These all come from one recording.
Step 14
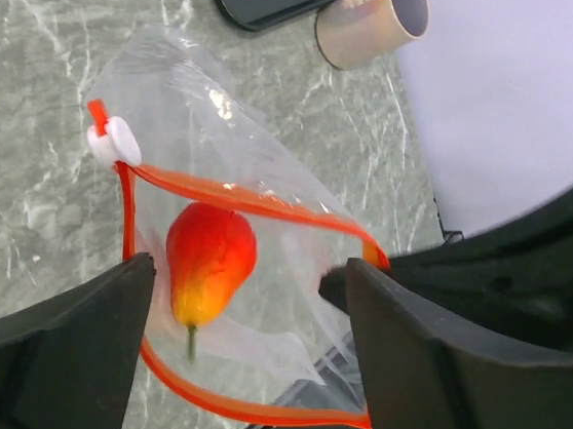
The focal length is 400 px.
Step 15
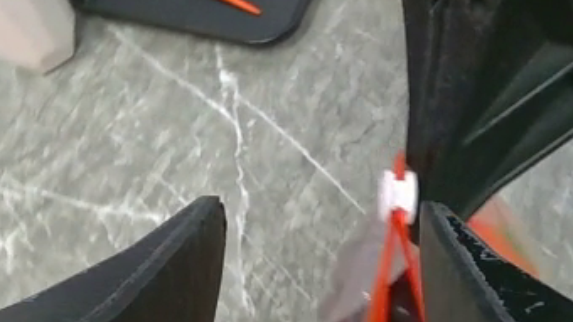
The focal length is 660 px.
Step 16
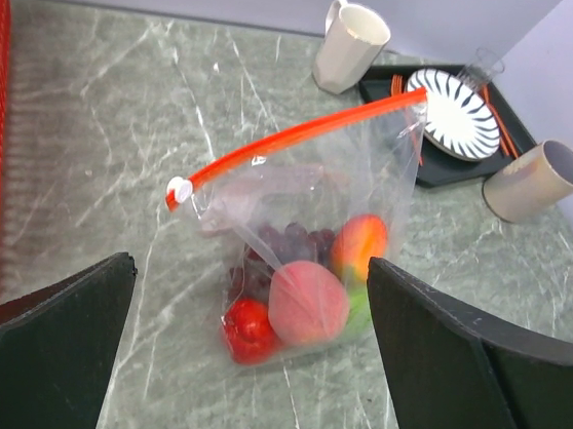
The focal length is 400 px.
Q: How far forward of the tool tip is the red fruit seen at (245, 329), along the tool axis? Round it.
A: 3 in
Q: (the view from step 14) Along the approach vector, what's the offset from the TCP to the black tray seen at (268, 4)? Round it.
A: 16 in
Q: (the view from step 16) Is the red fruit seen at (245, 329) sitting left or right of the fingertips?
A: left
